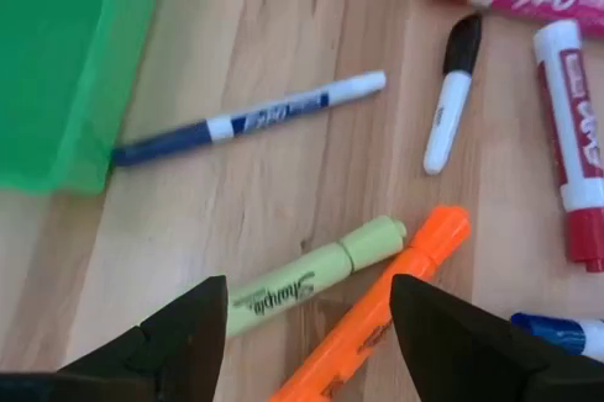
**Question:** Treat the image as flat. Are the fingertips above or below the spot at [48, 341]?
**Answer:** above

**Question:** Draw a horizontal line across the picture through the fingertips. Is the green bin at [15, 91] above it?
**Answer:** yes

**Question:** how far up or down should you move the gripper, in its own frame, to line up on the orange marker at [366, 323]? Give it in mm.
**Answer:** down by 38

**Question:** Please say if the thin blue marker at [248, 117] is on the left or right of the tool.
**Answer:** left

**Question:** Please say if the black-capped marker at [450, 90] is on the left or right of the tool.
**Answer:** right

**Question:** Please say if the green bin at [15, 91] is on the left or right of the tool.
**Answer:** left

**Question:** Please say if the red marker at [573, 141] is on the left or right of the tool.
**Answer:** right

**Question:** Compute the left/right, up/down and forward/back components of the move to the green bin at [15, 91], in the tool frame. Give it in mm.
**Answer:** left by 141, up by 51, forward by 111

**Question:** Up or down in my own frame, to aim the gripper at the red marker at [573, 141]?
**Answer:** up

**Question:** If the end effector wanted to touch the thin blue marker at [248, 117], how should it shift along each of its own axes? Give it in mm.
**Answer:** left by 24, up by 39, forward by 97

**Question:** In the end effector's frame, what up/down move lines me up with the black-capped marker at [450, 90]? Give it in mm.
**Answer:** up by 51

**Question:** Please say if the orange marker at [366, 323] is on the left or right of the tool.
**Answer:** right

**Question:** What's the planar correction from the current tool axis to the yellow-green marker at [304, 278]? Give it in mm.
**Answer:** right by 1, down by 22

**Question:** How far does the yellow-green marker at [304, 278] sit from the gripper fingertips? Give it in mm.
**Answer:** 57

